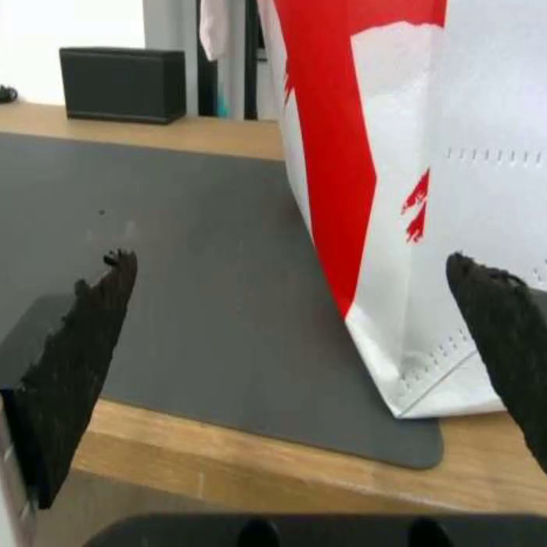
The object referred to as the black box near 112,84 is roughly 22.6 cm long.
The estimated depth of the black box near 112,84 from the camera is 70.8 cm.
